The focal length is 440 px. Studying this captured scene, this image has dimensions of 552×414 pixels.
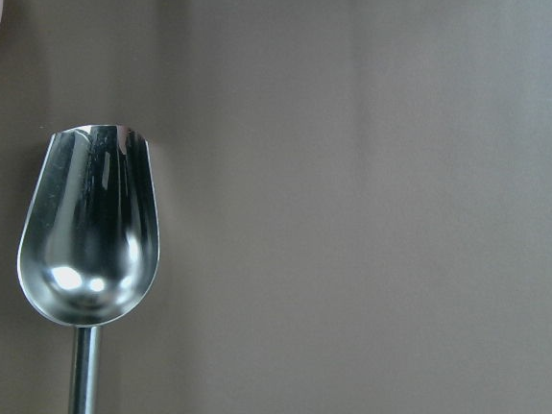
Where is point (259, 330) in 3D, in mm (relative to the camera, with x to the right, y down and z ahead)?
(-13, 103, 369)

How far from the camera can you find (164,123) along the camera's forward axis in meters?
0.354

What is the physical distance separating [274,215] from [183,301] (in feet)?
0.333

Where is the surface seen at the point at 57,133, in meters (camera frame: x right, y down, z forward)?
(-0.163, -0.054, 0.334)

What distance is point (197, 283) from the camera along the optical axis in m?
0.364

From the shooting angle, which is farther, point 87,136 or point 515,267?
point 515,267

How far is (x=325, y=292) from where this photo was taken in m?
0.369

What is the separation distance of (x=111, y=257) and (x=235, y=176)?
0.112 metres

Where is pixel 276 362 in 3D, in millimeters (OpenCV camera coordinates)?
(0, 130, 371)

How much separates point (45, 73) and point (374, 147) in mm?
266

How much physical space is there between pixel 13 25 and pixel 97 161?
12.6 centimetres

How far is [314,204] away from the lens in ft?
1.194

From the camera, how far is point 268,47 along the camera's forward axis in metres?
0.354

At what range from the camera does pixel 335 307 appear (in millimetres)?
370

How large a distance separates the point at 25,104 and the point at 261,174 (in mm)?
191

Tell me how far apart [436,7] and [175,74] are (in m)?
0.218

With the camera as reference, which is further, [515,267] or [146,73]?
[515,267]

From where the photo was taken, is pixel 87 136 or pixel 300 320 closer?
pixel 87 136

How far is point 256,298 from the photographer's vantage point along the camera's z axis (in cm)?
36.7

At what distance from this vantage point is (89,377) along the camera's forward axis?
322 millimetres

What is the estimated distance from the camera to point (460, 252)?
14.64 inches
